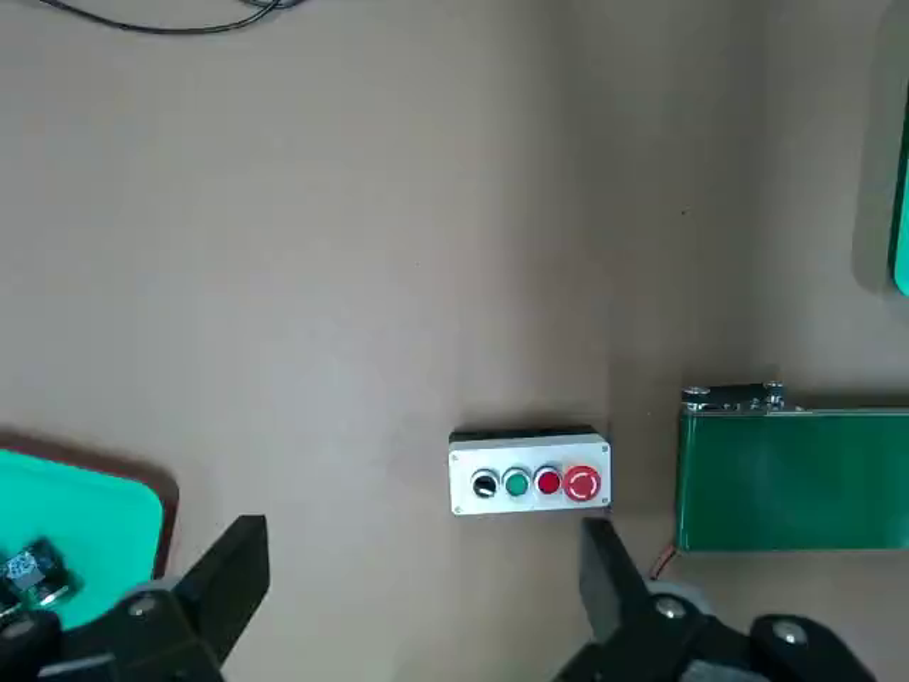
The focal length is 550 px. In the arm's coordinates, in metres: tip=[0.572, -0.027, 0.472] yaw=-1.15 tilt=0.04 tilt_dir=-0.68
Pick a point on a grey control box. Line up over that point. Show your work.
Grey control box: at (529, 469)
Going straight down, the gripper lands at: (440, 348)
Gap right in the image: about 0.090 m
Gap up in the image: about -0.121 m
Image right, in the arm's axes = (cos(yaw), sin(yaw)) = (cos(-1.15), sin(-1.15)) = (0.408, -0.913)
Image up, in the arm's axes = (-sin(yaw), cos(yaw)) = (0.913, 0.408)
Move = gap right * image right + gap up * image up = 0.090 * (0.408, -0.913) + (-0.121) * (0.913, 0.408) = (-0.074, -0.132) m
Goal = tip + move = (0.572, -0.027) + (-0.074, -0.132) = (0.498, -0.159) m
Distance to move = sqrt((-0.074)^2 + (-0.132)^2) = 0.151 m
Lined up to begin with (within 0.02 m)? 0.151 >= 0.02, so no
